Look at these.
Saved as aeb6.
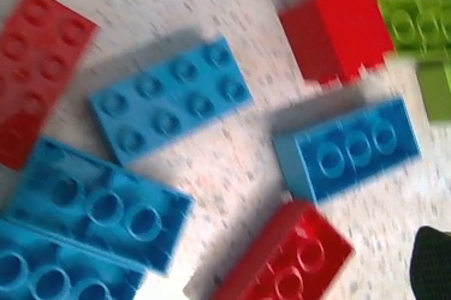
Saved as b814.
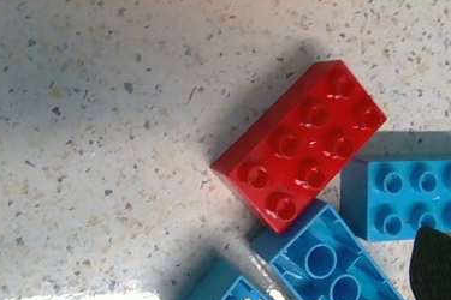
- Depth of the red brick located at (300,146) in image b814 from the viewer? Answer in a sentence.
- From the lens, the red brick located at (300,146) in image b814 is about 0.170 m away.
